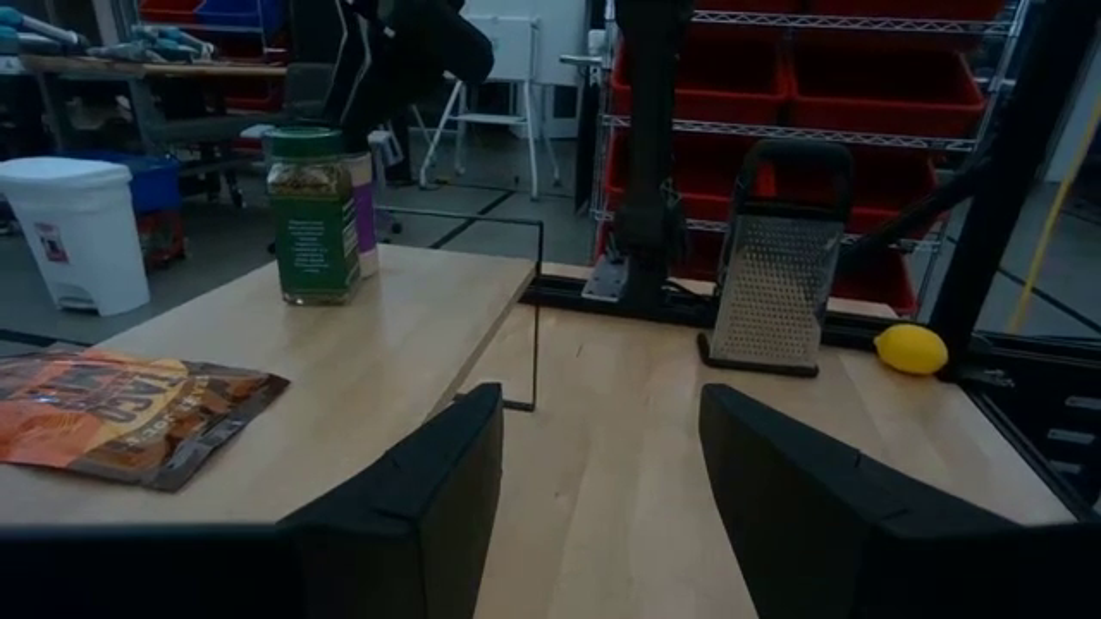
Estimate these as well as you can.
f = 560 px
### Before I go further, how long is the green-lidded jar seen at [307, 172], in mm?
111 mm

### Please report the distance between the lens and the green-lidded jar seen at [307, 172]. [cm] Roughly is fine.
34 cm

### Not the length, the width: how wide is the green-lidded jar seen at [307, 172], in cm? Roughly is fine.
5 cm

